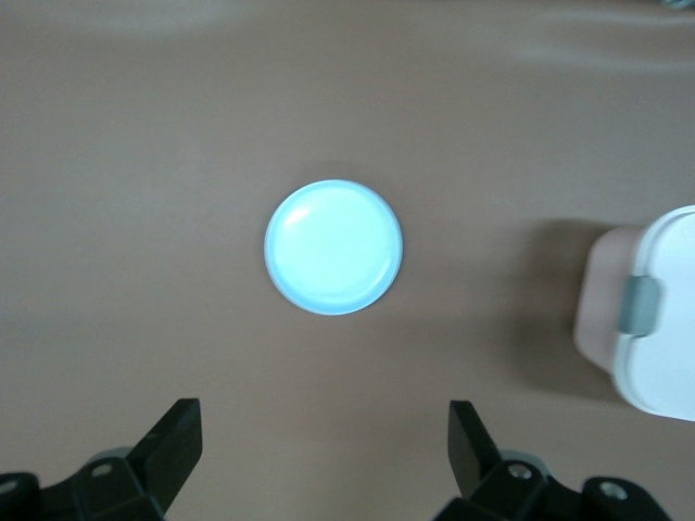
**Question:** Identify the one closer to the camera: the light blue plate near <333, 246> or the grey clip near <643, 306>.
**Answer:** the grey clip

